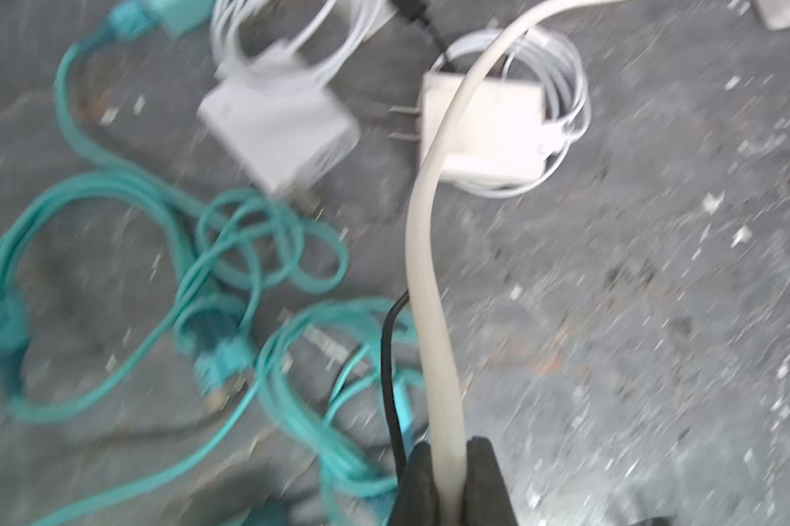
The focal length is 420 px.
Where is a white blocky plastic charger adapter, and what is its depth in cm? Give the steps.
Pixel: (286, 131)
Edges: (236, 159), (319, 87)
Size in pixels = sqrt((319 - 236)^2 + (159 - 87)^2) = 110 px
Actual size: about 4.9 cm
Depth = focal length * actual size / size in pixels = 420 * 4.9 / 110 = 18.7 cm
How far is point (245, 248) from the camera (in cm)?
19.6
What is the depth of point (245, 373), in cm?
19.7
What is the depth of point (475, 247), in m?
0.22
